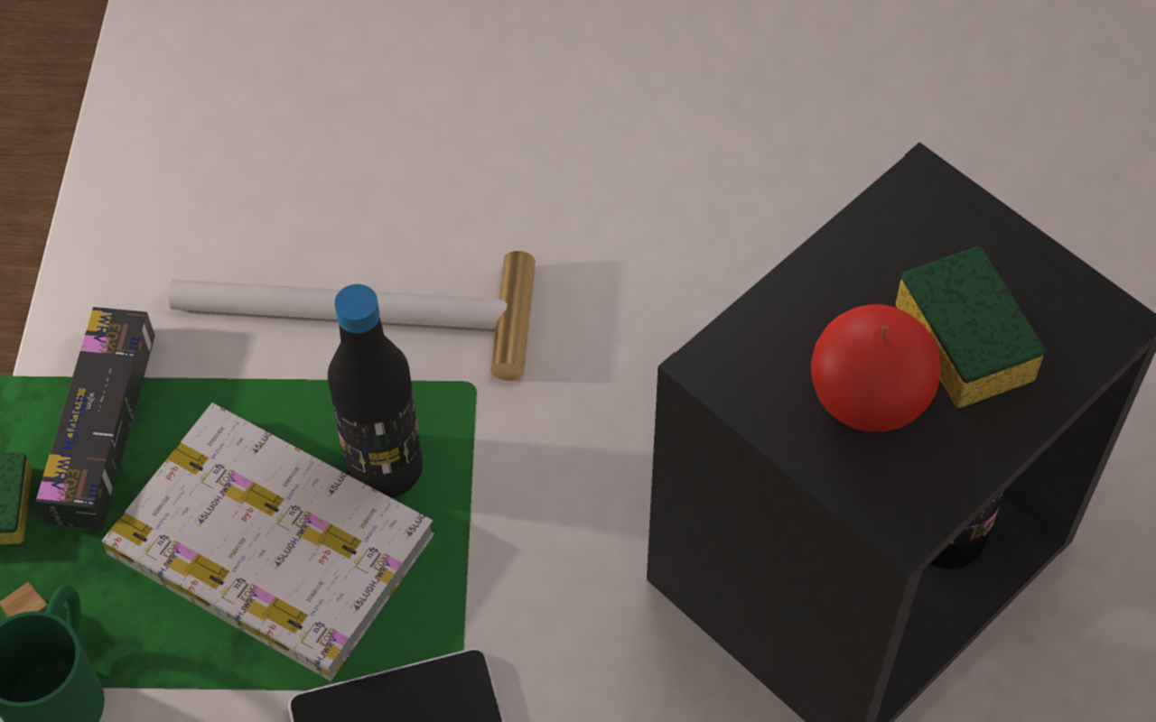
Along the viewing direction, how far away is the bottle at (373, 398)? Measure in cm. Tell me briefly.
I'd estimate 146 centimeters.
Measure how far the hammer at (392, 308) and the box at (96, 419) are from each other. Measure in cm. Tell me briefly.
It's about 25 centimeters.
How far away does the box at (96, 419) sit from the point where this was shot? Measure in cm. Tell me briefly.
Somewhere near 158 centimeters.
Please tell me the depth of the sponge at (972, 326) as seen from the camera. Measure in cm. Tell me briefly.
It's roughly 126 centimeters from the lens.
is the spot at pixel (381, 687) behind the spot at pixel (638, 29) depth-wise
No
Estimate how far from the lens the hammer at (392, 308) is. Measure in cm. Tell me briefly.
165 centimeters.
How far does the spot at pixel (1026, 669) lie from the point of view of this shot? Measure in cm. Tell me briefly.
Close to 150 centimeters.
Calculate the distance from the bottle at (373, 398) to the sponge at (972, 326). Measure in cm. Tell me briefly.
Somewhere around 44 centimeters.
